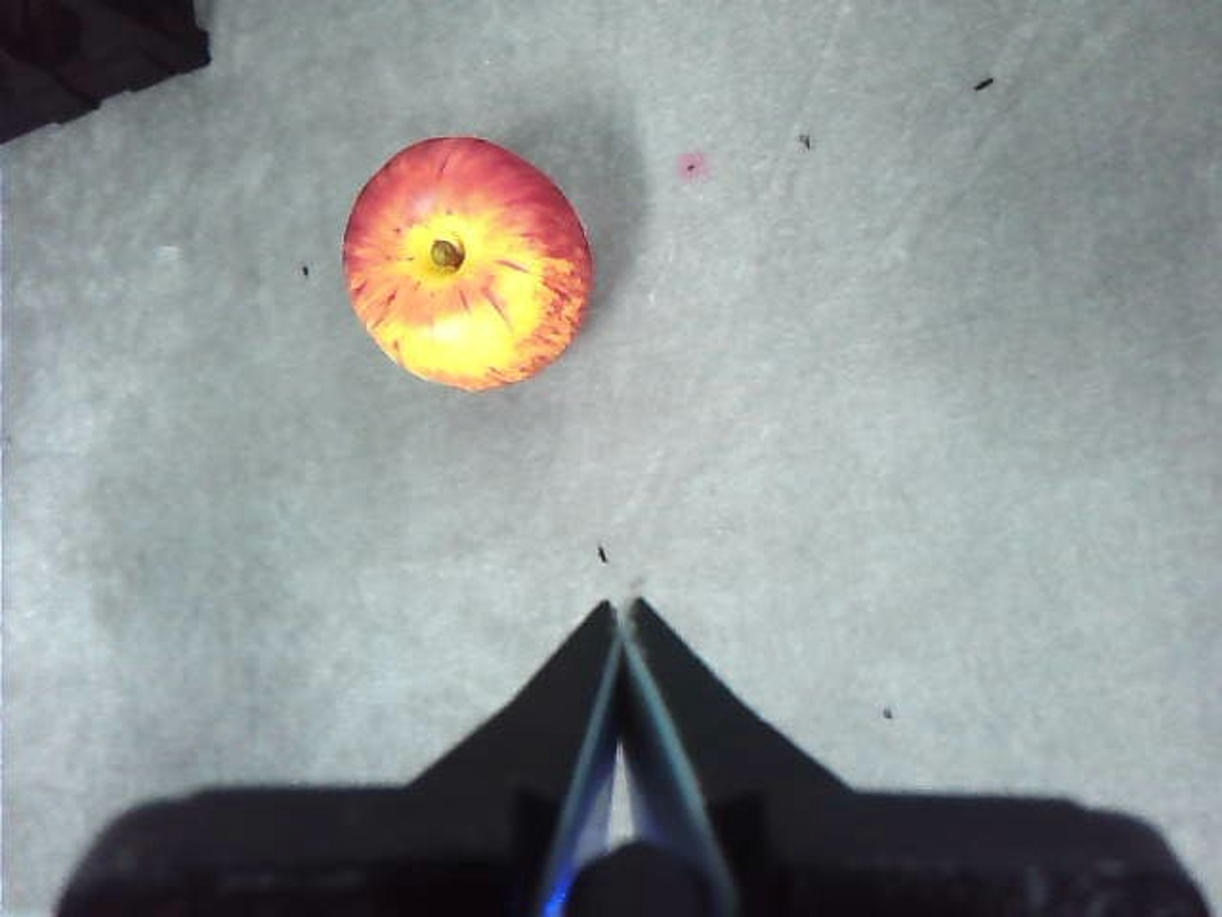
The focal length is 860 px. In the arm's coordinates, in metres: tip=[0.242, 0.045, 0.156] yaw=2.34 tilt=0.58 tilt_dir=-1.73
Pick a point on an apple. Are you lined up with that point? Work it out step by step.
Apple: pixel (468, 266)
Where the gripper would land: (795, 575)
Error right in the picture ≈ -0.083 m
Error up in the picture ≈ 0.089 m
Picture right, in the arm's axes = (cos(yaw), sin(yaw)) = (cos(2.34), sin(2.34)) = (-0.696, 0.718)
Picture up, in the arm's axes = (-sin(yaw), cos(yaw)) = (-0.718, -0.696)
Move = error right × picture right + error up × picture up = -0.083 × (-0.696, 0.718) + 0.089 × (-0.718, -0.696) = (-0.006, -0.122) m
New position = tip + move = (0.242, 0.045) + (-0.006, -0.122) = (0.236, -0.077) m
Length of the move = √((-0.006)² + (-0.122)²) = 0.122 m
Lined up (within 0.02 m)? 0.122 ≥ 0.02, so no
